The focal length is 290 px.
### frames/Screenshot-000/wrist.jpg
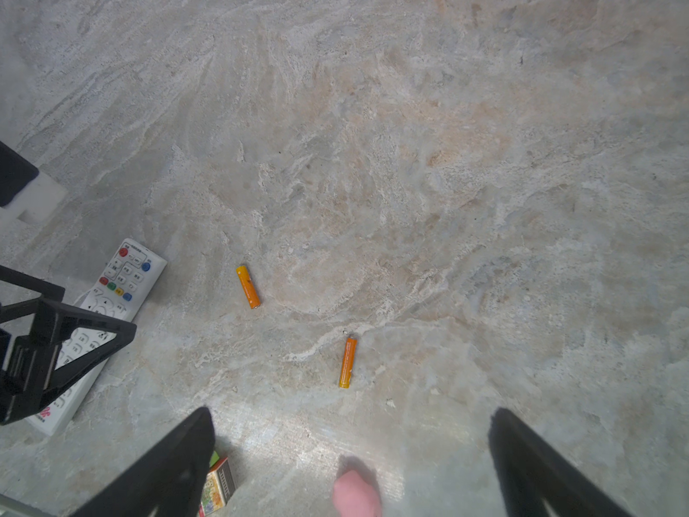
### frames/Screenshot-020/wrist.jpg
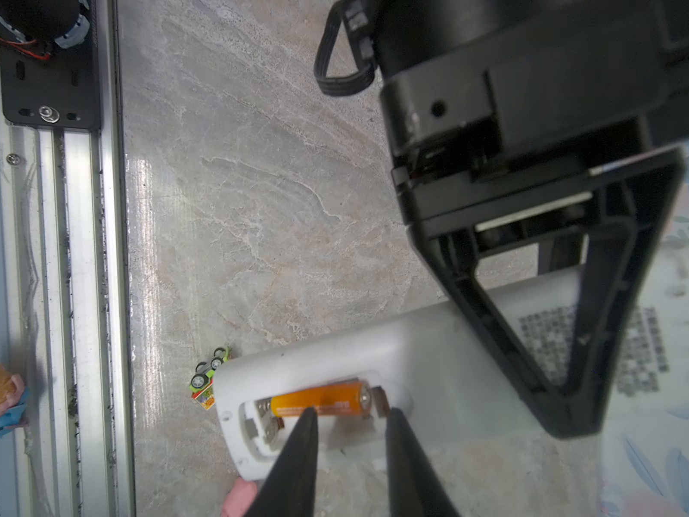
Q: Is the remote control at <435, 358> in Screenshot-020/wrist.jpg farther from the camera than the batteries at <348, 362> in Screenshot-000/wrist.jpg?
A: no
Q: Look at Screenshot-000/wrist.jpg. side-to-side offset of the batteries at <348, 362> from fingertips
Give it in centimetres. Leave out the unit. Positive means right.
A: -0.2
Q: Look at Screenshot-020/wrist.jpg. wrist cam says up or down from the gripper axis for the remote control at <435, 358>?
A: up
